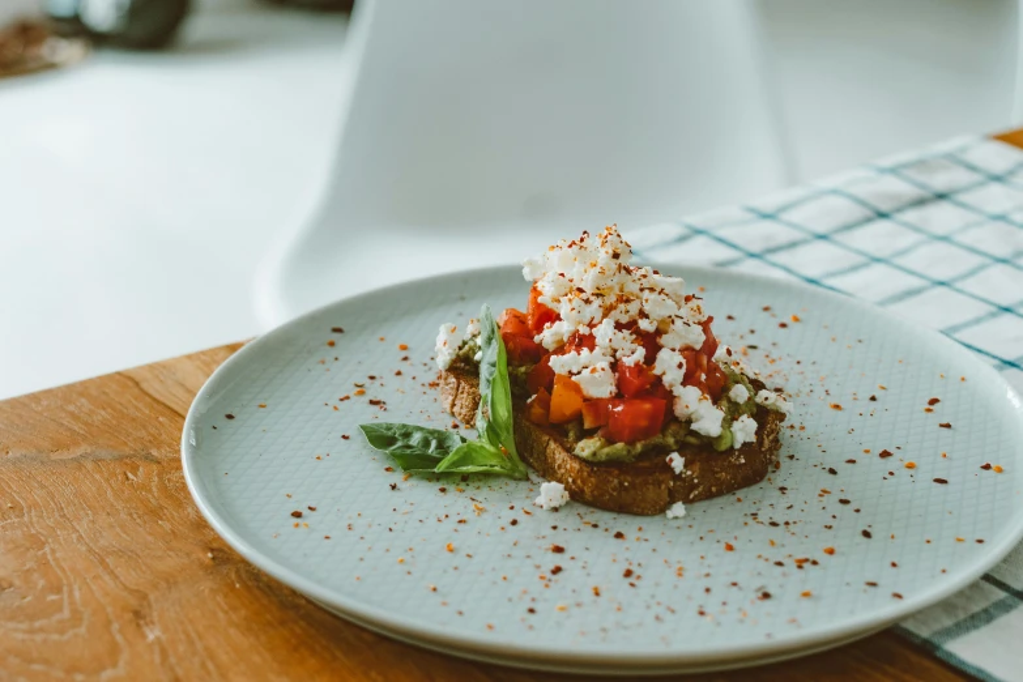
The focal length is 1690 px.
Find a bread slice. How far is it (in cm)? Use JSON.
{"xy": [631, 476], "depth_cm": 53.6}
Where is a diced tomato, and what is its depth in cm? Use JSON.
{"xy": [634, 420], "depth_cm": 54.6}
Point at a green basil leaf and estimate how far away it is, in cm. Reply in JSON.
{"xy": [495, 393], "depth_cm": 56.3}
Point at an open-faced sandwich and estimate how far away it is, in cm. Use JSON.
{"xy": [619, 384], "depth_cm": 54.9}
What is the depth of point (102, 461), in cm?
57.7
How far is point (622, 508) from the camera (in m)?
0.540
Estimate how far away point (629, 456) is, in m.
0.544
